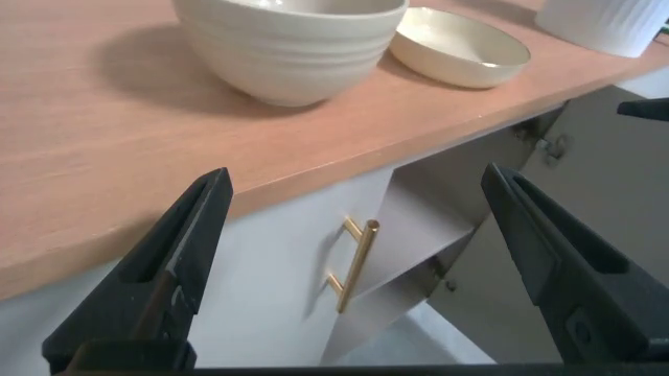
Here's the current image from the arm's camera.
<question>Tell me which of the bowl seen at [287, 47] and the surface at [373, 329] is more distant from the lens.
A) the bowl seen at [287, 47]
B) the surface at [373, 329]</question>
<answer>B) the surface at [373, 329]</answer>
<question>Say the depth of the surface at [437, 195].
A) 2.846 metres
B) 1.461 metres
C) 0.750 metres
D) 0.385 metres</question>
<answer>C) 0.750 metres</answer>
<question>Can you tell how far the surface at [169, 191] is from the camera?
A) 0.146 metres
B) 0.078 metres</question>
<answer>A) 0.146 metres</answer>
